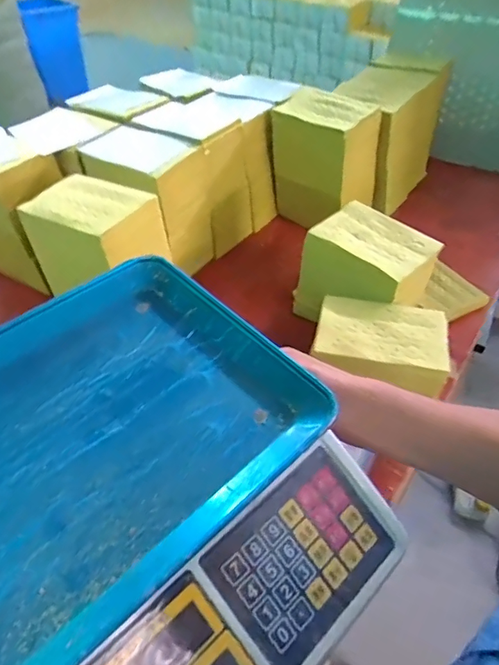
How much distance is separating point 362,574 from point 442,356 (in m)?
0.31

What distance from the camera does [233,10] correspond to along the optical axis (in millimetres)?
2413

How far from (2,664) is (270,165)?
852 mm

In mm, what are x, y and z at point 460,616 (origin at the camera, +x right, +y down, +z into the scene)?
(564, 761, 1248)

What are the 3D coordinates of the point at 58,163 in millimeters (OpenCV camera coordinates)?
(-315, -279, 776)

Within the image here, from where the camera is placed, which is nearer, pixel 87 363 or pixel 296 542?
pixel 296 542

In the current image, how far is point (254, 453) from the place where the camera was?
1.075 ft

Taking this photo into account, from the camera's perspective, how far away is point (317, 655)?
0.31 meters

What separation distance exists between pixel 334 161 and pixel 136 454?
67.3cm

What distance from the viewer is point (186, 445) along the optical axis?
0.33 m

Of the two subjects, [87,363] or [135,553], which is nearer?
[135,553]

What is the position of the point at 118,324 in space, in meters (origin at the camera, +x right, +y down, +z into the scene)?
(-0.112, -0.007, 0.401)

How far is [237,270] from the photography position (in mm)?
879

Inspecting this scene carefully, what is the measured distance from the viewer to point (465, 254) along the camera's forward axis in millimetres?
1005

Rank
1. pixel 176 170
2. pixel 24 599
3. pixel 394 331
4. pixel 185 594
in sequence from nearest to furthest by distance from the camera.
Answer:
pixel 24 599
pixel 185 594
pixel 394 331
pixel 176 170

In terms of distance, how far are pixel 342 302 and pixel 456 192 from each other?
62.2 cm

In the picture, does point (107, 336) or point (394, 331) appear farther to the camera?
point (394, 331)

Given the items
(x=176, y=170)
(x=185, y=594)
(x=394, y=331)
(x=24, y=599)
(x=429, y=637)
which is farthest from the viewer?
(x=429, y=637)

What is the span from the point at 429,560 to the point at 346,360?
995 mm

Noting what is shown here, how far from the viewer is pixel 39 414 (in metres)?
0.34

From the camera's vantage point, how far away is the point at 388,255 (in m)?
0.66

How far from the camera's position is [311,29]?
7.491ft

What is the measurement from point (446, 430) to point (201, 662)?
25.9 centimetres
